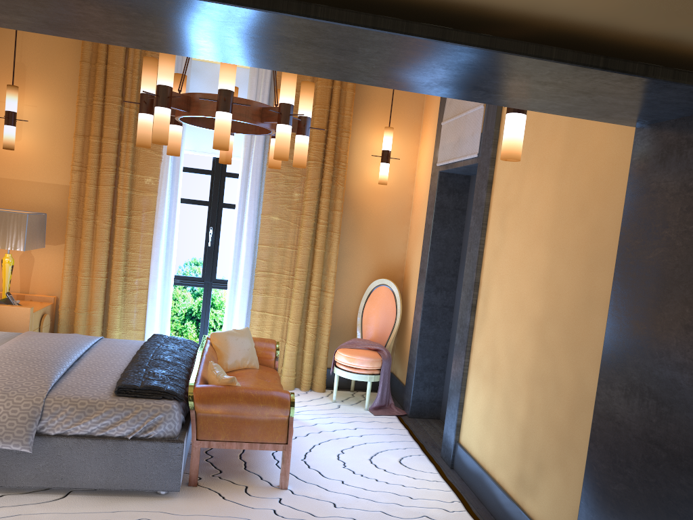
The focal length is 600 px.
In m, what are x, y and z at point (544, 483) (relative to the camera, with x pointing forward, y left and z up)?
(3.08, -1.02, -1.08)

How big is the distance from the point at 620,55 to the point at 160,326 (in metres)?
4.72

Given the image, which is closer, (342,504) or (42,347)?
(342,504)

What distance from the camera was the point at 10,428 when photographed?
3076 mm

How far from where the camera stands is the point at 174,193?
5.44 m

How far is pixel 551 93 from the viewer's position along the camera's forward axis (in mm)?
1919

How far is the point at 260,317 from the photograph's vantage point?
5.64m

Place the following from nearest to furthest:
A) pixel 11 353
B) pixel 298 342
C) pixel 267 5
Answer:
pixel 267 5 < pixel 11 353 < pixel 298 342

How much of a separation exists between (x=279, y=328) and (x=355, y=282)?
88cm

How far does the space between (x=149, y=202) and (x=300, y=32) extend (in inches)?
162

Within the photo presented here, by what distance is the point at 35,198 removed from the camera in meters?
5.33

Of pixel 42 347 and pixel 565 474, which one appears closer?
pixel 565 474

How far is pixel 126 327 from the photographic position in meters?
5.44

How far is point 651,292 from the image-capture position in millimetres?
2102

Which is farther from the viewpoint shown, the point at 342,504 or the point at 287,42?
the point at 342,504

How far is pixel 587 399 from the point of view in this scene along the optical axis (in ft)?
9.14

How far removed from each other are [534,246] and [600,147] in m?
0.72

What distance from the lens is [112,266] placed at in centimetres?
535

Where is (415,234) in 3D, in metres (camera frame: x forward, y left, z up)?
(5.75, -0.66, 0.36)

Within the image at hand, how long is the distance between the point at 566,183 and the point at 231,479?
2580 millimetres

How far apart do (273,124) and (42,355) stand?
201cm

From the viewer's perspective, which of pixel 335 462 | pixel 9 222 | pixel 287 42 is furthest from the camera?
pixel 9 222

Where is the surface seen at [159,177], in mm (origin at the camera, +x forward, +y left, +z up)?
(5353, 1669, 852)
